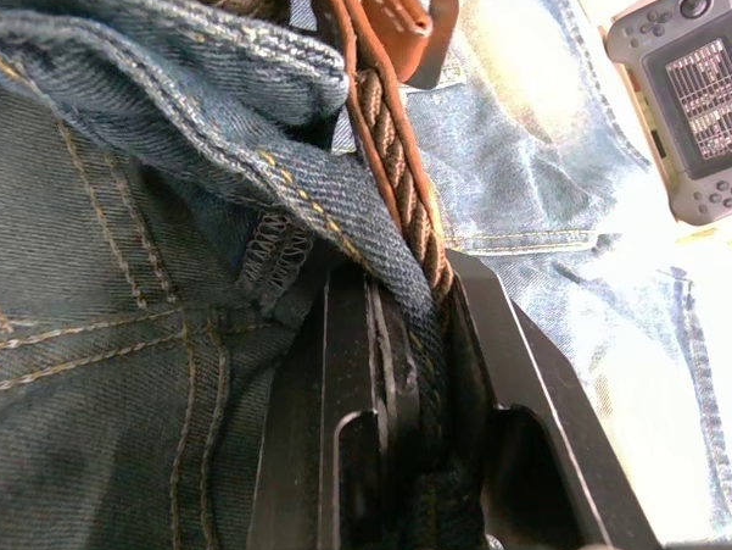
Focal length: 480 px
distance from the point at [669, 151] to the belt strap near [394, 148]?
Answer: about 17.4in
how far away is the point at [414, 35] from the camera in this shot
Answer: about 3.7in
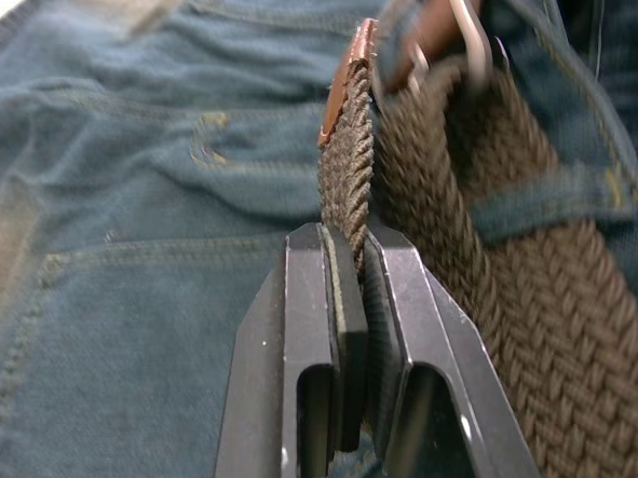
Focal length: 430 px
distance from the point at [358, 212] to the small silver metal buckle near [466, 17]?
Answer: about 2.7in
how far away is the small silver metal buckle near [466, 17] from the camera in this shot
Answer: about 4.4in
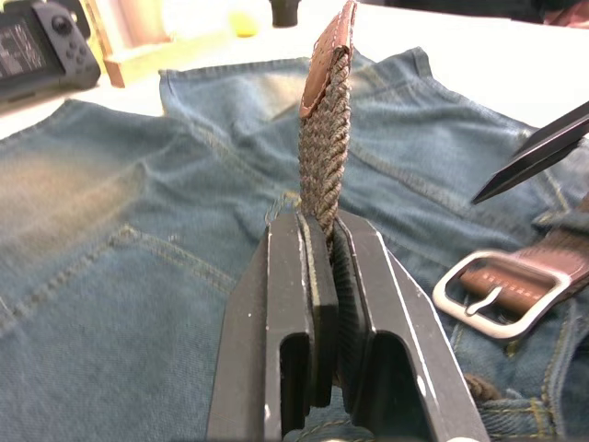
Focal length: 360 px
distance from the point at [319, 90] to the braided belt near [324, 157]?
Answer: about 0.9in
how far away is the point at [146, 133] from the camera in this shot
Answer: about 12.5in
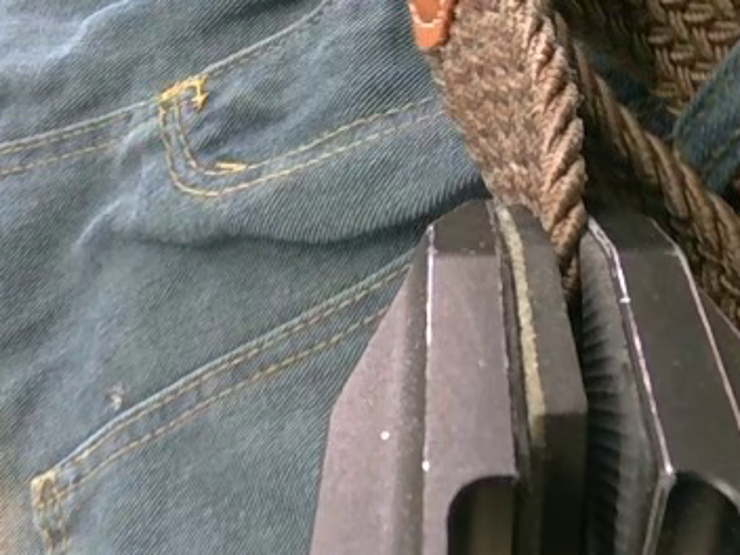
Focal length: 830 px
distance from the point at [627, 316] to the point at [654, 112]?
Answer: about 2.1in
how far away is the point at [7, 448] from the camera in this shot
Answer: about 9.8in
